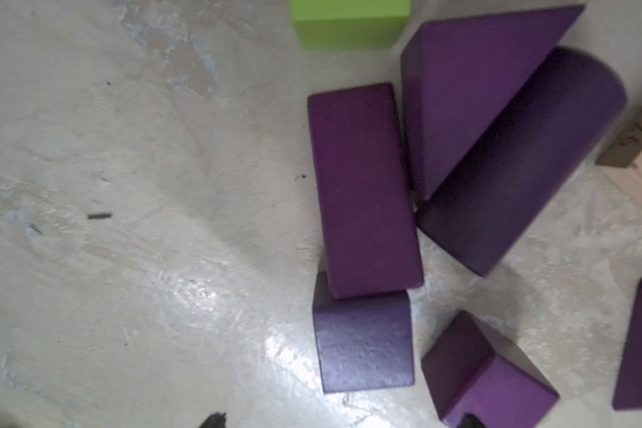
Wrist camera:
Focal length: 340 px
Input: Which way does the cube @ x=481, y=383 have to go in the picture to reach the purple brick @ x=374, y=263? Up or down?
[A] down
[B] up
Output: [B]
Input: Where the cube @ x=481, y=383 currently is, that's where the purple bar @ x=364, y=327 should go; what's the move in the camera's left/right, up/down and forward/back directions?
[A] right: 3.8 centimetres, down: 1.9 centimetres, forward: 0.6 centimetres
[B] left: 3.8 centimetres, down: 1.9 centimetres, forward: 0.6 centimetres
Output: [A]
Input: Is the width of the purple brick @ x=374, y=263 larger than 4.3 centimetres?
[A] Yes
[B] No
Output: [B]
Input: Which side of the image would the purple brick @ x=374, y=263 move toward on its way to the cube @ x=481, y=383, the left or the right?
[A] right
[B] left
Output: [A]
